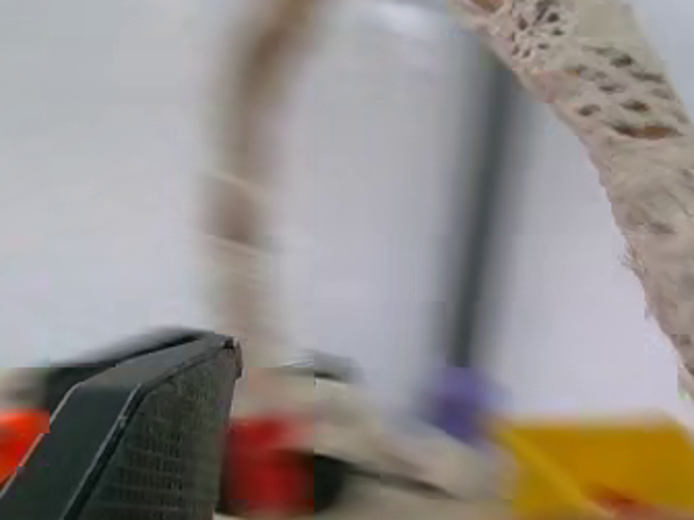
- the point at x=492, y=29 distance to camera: 12.0 centimetres
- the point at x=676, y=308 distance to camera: 9.7 centimetres
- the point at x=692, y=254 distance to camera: 9.6 centimetres
